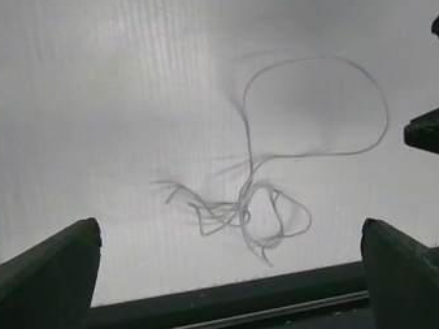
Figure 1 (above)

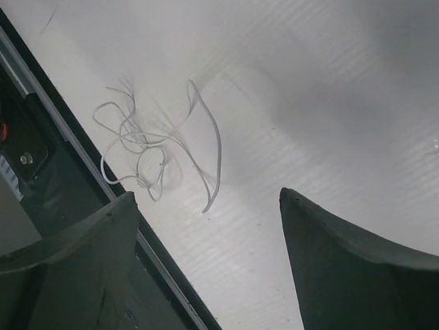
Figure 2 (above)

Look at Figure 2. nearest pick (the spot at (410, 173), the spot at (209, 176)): The spot at (410, 173)
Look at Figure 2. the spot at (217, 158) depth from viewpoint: 0.244 m
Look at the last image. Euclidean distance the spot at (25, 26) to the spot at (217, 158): 0.234 m
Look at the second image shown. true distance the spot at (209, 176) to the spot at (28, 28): 0.232 m
